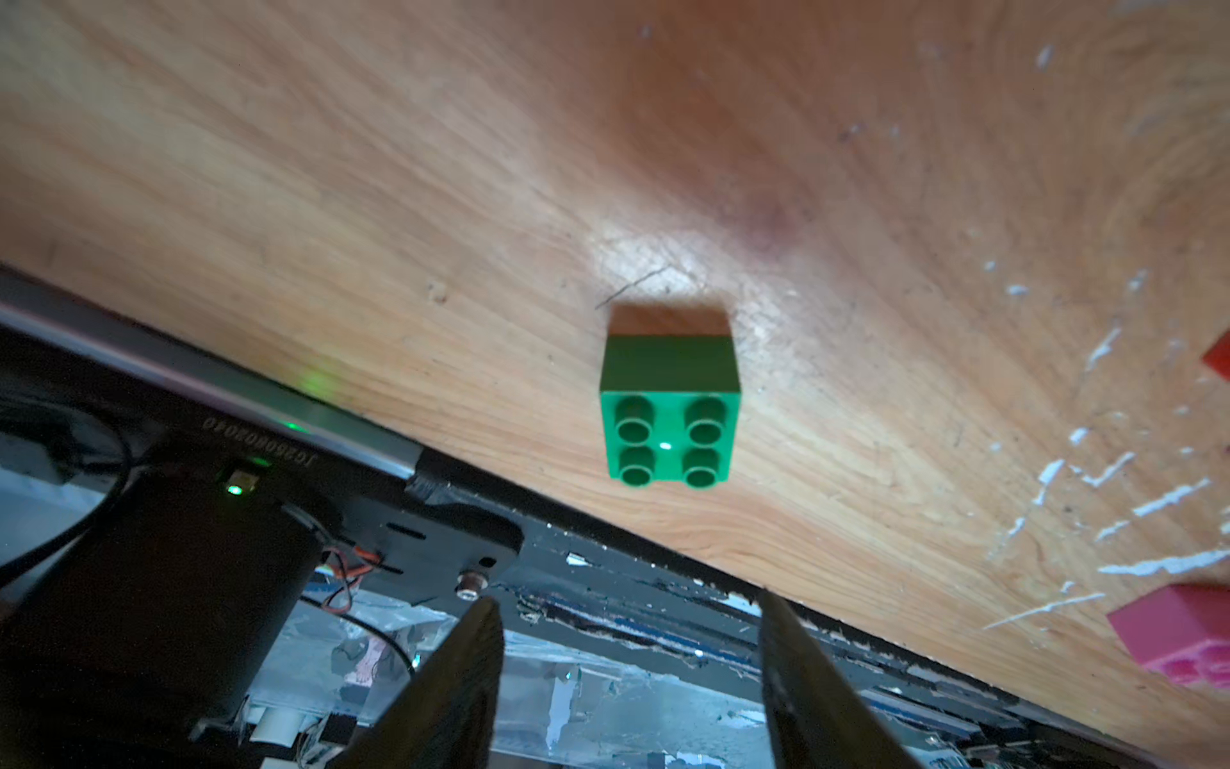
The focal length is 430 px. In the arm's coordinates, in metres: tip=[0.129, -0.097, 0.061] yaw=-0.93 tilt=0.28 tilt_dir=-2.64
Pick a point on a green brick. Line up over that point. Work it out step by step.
Green brick: pixel (669, 416)
Going straight down, the gripper lands at: (628, 432)
Error right in the image: about 0.010 m
Error up in the image: about 0.028 m
Image right, in the arm's axes = (cos(yaw), sin(yaw)) = (cos(-0.93), sin(-0.93)) = (0.598, -0.802)
Image up, in the arm's axes = (-sin(yaw), cos(yaw)) = (0.802, 0.598)
Move = error right * image right + error up * image up = 0.010 * (0.598, -0.802) + 0.028 * (0.802, 0.598) = (0.028, 0.009) m
Target = tip + move = (0.129, -0.097) + (0.028, 0.009) = (0.157, -0.088) m
Distance to move = sqrt(0.028^2 + 0.009^2) = 0.029 m
Lined up already (within 0.02 m)? 0.029 >= 0.02, so no
